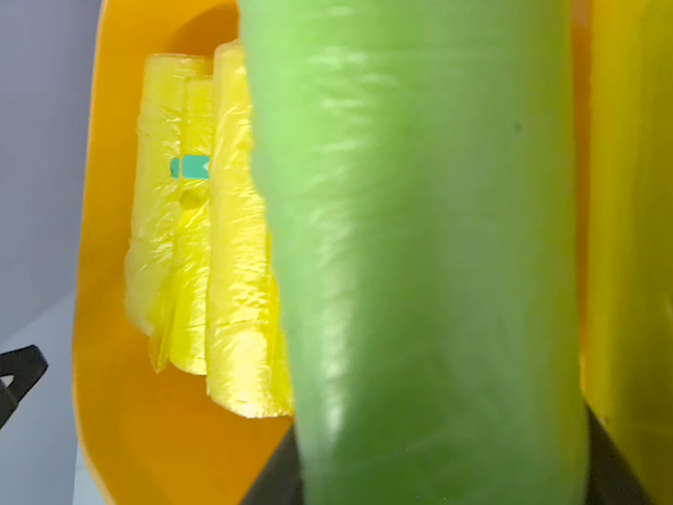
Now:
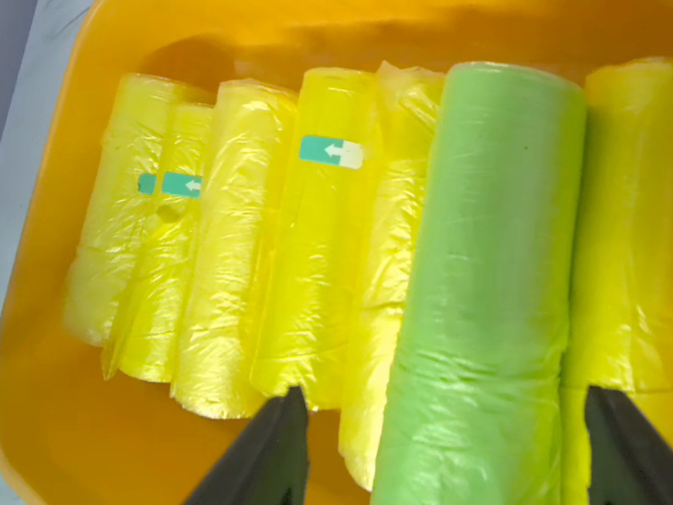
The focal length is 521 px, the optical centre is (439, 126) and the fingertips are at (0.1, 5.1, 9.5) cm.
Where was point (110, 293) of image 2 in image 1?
[156, 283]
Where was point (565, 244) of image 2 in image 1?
[567, 200]
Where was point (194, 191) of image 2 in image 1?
[207, 173]
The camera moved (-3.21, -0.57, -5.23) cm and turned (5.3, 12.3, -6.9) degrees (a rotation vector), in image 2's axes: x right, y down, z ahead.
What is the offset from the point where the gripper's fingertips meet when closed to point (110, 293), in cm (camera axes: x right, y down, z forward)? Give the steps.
Match in image 1: (156, 283)
Lens distortion: small
Without the rotation = (156, 283) rotated by (-5.3, -12.3, 6.9) degrees = (-50, 319)
Disparity in x = -50 - 110 = -160 px
Pixels from centre = -50 - 439 = -489 px
Depth = (focal length × move right - pixels from centre × move ahead) / disparity = (521 × (-3.21) - (-489) × (-5.23)) / (-160) = (-1672.41 - 2557.47) / (-160) = -4229.88 / (-160) = 26.4 cm
Right of the camera ≈ -16.7 cm
Down from the camera ≈ 7.9 cm
Offset = (right, down, depth) - fingertips = (-16.7, 7.9, 26.4) - (0.1, 5.1, 9.5) = (-16.8, 2.8, 16.9) cm
Between the fingers? no
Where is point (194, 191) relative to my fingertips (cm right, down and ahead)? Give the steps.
Match in image 1: (207, 173)
Lens distortion: small
Without the rotation = (207, 173) rotated by (-5.3, -12.3, 6.9) degrees = (45, 192)
Disparity in x = 45 - 194 = -149 px
Pixels from centre = 45 - 439 = -394 px
Depth = (focal length × move right - pixels from centre × move ahead) / disparity = (521 × (-3.21) - (-394) × (-5.23)) / (-149) = (-1672.41 - 2060.62) / (-149) = -3733.03 / (-149) = 25.1 cm
Right of the camera ≈ -11.8 cm
Down from the camera ≈ 2.9 cm
Offset = (right, down, depth) - fingertips = (-11.8, 2.9, 25.1) - (0.1, 5.1, 9.5) = (-11.9, -2.2, 15.6) cm
Between the fingers? no
